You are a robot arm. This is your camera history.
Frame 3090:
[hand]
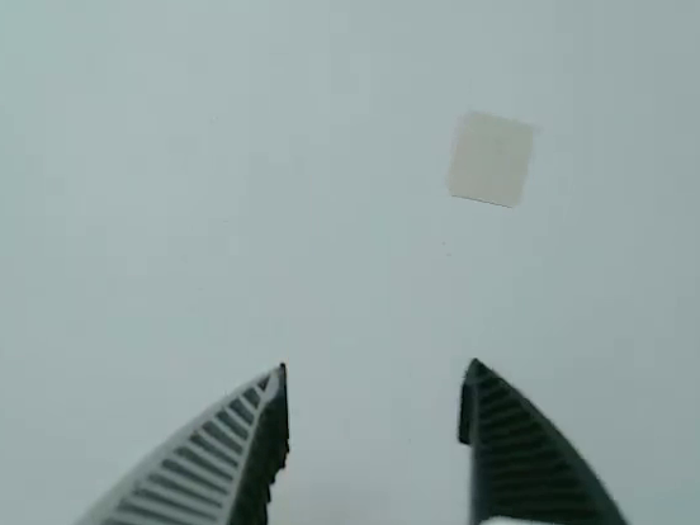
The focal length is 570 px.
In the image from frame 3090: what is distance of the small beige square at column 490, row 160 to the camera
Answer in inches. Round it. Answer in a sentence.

Seen from the camera, the small beige square at column 490, row 160 lies at a depth of 16 inches.

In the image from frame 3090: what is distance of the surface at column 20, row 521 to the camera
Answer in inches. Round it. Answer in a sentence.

The surface at column 20, row 521 is at a depth of 15 inches.

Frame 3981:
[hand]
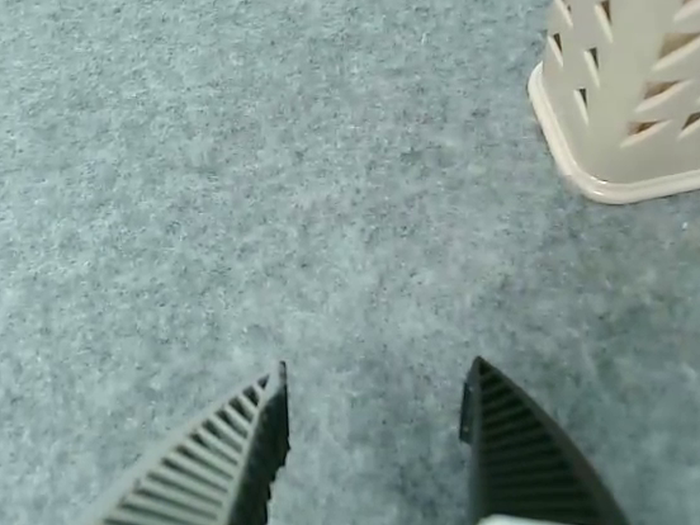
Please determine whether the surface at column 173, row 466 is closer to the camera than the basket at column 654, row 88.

yep

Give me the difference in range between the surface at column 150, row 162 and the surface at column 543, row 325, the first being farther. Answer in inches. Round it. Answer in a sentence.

The distance from the camera to the surface at column 150, row 162 exceeds that to the surface at column 543, row 325 by 2 inches.

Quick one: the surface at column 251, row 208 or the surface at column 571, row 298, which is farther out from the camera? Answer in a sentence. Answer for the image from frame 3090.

Seen from the camera, of the surface at column 571, row 298 and the surface at column 251, row 208 the further one is the surface at column 571, row 298.

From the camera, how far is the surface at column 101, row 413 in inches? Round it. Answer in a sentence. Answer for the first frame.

The estimated depth of the surface at column 101, row 413 from the camera is 15 inches.

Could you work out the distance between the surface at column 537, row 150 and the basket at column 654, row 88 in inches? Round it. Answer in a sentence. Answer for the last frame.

The surface at column 537, row 150 and the basket at column 654, row 88 sit about 2 inches from each other.

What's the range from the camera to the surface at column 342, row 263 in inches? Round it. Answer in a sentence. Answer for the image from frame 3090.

The depth at the surface at column 342, row 263 is 16 inches.

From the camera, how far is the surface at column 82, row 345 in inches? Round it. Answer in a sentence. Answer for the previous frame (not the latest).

From the lens, the surface at column 82, row 345 is about 15 inches away.

